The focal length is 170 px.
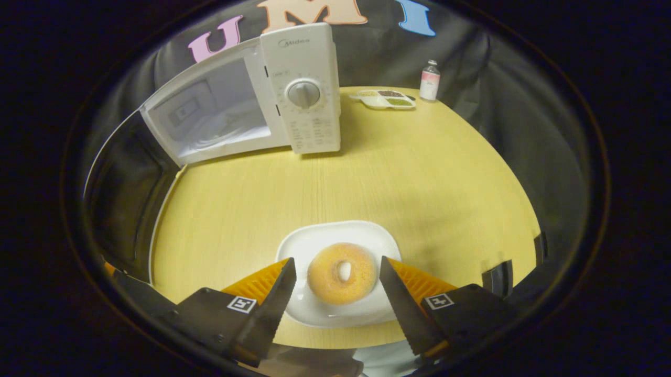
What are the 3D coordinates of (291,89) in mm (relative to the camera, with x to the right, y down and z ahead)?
(-56, -146, 168)

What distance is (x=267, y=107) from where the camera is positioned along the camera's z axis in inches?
8.70

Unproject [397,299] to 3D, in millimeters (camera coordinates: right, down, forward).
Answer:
(43, 85, 88)

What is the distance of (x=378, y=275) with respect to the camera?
16.3 cm

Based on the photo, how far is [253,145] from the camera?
286 mm

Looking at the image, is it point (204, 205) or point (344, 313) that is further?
point (204, 205)

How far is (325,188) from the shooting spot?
0.243m

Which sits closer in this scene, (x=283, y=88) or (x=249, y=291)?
(x=249, y=291)

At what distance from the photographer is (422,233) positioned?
0.618 ft

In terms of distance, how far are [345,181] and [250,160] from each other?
200 millimetres

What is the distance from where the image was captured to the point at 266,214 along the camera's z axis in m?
0.225

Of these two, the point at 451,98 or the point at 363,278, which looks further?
the point at 451,98

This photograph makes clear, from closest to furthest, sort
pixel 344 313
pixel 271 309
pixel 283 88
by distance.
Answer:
pixel 271 309, pixel 344 313, pixel 283 88

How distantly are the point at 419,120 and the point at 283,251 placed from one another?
42.5 centimetres

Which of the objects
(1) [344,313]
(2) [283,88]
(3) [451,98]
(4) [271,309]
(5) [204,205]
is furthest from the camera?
(3) [451,98]

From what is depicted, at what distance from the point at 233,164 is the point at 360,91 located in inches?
17.53

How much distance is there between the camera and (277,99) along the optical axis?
0.182 m

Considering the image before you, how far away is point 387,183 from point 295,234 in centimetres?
15.4

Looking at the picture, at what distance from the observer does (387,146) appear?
0.949 feet

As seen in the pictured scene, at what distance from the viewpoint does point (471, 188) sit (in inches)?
8.62

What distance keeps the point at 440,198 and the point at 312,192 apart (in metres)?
0.192

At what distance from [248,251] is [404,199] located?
232 millimetres

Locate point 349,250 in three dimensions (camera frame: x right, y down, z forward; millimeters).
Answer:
(15, 70, 169)
